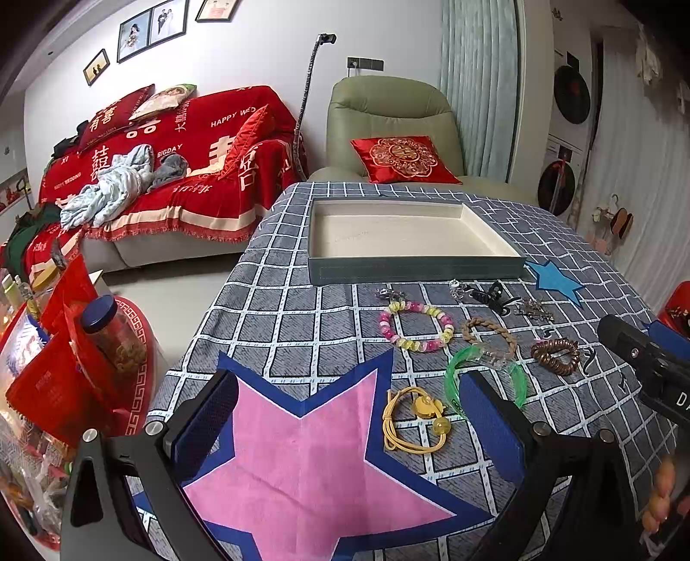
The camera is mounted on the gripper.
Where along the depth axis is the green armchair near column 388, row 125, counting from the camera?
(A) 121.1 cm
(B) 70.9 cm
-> (A) 121.1 cm
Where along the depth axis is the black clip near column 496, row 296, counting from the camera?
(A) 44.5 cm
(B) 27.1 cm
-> (B) 27.1 cm
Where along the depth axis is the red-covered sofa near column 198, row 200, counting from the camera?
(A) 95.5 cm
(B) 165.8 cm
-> (A) 95.5 cm
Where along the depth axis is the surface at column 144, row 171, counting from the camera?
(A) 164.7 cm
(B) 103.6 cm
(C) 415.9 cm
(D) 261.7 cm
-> (B) 103.6 cm
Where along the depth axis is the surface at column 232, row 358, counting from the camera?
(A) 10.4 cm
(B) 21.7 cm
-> (B) 21.7 cm
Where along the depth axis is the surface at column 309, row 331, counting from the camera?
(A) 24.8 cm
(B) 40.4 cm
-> (A) 24.8 cm
